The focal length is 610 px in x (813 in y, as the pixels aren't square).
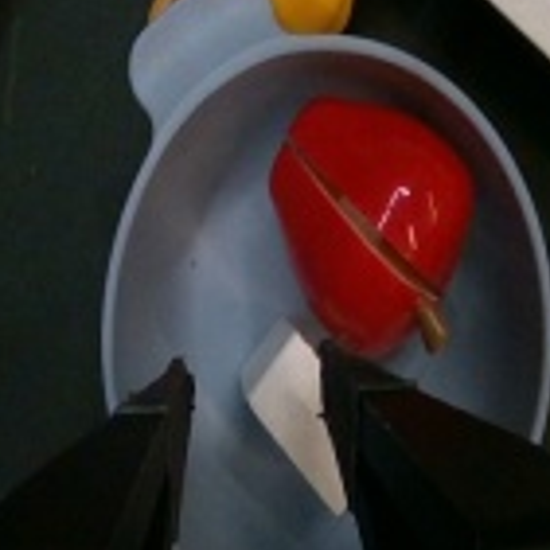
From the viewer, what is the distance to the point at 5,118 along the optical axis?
20.0 cm

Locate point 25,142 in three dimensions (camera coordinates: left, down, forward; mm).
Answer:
(84, -33, 201)

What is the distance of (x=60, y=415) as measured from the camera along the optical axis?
205 mm

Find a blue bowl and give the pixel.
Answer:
(204, 251)

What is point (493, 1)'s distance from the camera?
17.7 centimetres

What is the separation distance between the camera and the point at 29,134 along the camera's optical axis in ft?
0.658

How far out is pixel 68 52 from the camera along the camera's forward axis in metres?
0.200

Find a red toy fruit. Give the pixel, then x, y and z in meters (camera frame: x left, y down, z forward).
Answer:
[380,220], at (-0.026, -0.010, 0.154)

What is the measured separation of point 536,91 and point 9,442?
0.656ft

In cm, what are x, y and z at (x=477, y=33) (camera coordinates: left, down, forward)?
(-6.7, -6.0, 20.8)

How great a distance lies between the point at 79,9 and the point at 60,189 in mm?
45

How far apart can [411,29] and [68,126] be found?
0.117m

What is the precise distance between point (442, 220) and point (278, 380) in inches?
2.06

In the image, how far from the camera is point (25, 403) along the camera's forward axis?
8.05 inches

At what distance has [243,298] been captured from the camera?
0.640ft

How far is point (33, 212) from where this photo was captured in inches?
7.94
